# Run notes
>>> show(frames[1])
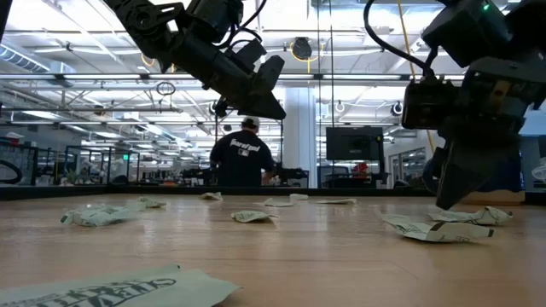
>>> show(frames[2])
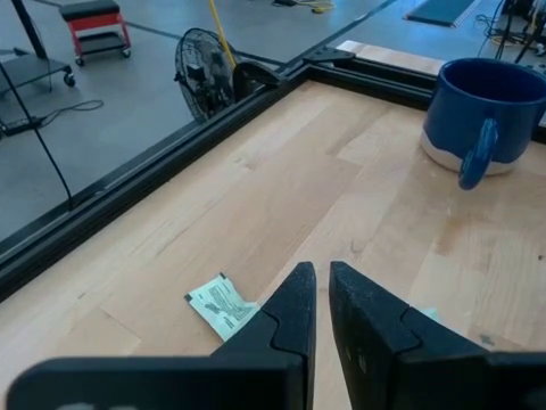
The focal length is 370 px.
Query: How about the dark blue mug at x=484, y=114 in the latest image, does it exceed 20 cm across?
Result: no
